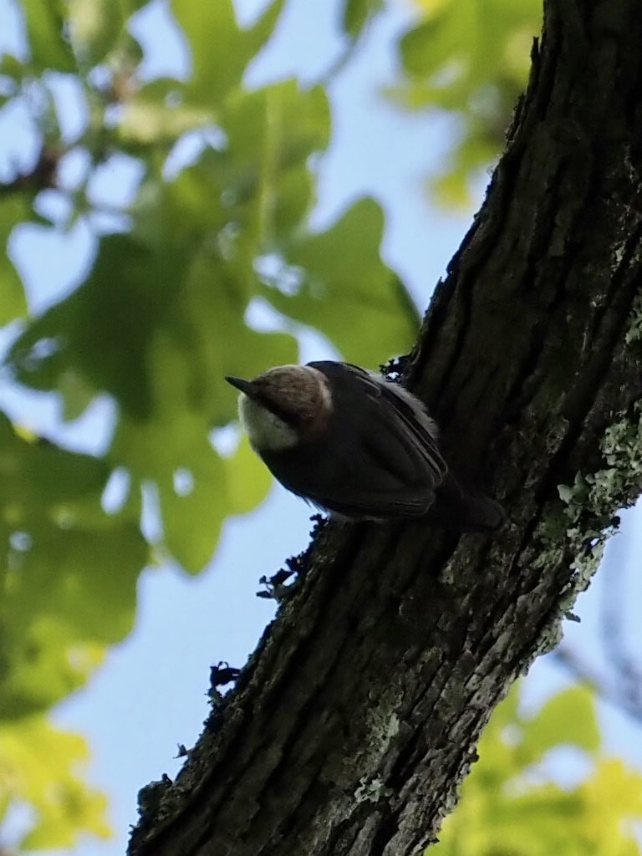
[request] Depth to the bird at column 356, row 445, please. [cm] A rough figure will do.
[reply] Estimated at 43 centimeters.
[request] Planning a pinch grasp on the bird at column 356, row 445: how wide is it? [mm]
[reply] roughly 44 millimeters
